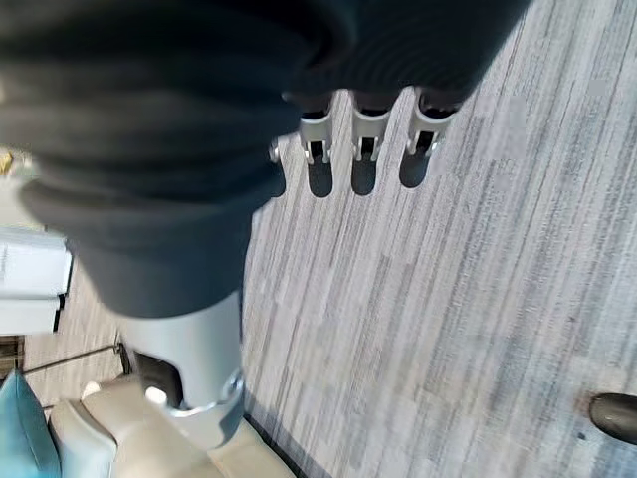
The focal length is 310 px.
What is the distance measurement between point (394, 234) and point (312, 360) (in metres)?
0.42

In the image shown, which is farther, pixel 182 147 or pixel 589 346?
pixel 589 346

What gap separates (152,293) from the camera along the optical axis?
0.230 ft

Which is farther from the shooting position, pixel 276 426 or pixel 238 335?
pixel 276 426

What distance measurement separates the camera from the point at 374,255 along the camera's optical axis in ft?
2.53

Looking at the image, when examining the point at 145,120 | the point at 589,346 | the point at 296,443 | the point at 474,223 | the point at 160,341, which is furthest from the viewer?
the point at 296,443

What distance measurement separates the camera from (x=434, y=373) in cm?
65.2

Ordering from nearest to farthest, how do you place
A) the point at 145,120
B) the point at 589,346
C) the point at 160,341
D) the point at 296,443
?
the point at 145,120
the point at 160,341
the point at 589,346
the point at 296,443

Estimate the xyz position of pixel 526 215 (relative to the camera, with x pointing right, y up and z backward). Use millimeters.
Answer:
(400, 69, -570)

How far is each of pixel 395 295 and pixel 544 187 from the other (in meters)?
0.34

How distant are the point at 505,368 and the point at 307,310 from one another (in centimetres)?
49.0

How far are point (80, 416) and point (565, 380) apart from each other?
116.1 centimetres

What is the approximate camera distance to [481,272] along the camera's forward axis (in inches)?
23.85

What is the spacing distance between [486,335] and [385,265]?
248mm

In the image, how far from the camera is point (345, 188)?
0.85 metres

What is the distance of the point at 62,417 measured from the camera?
34.63 inches

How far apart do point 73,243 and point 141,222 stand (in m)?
0.02

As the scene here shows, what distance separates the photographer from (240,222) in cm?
7.0

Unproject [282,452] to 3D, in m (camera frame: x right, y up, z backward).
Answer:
(-0.063, -0.576, -0.918)

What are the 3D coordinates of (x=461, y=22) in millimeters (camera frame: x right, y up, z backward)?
(32, 48, -65)

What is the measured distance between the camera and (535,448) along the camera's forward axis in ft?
1.74

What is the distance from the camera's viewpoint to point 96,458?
818mm

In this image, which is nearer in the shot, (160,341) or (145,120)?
(145,120)
